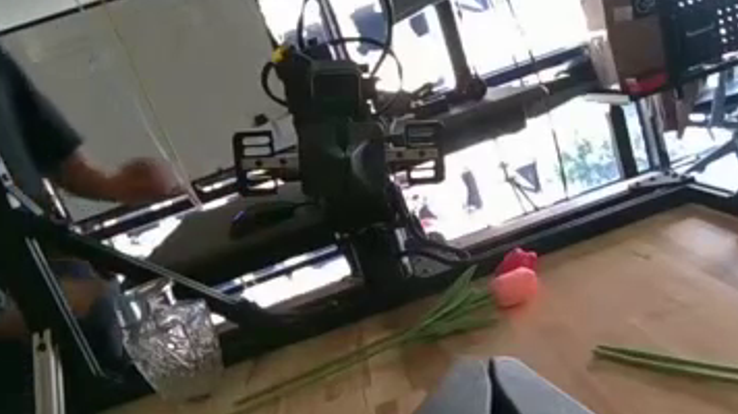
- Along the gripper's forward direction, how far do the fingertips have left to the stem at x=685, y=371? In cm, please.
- The stem at x=685, y=371: 30.9 centimetres.
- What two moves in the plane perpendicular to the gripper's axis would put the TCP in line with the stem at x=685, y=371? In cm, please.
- Aligning the claw with the stem at x=685, y=371 in the gripper's frame takes 15.9 centimetres to the right and 17.0 centimetres down.
